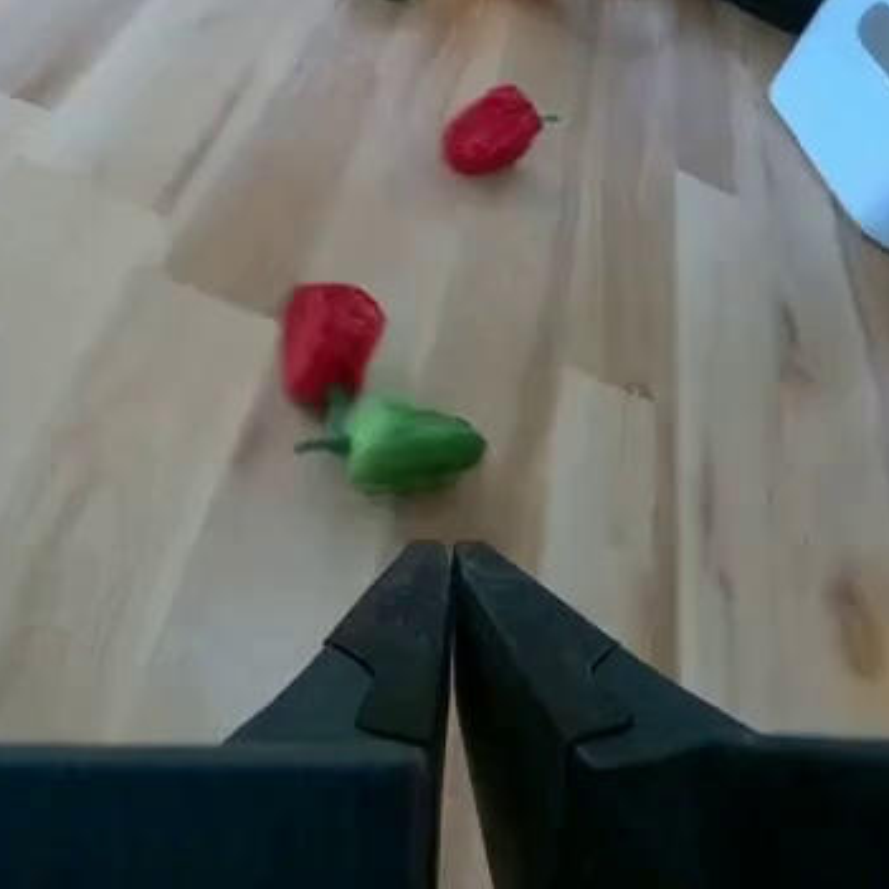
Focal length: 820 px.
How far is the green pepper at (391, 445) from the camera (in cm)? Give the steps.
True size ≈ 2.4 cm
Edge pixels: (378, 493), (404, 403)
Size in the image = sqrt((404 - 378)^2 + (493 - 403)^2) = 94 px
Distance from the camera = focal length * true size / size in the image = 820 * 2.4 / 94 = 20.9 cm
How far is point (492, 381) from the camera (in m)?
0.26
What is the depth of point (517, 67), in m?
0.36
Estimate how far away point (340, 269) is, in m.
0.26
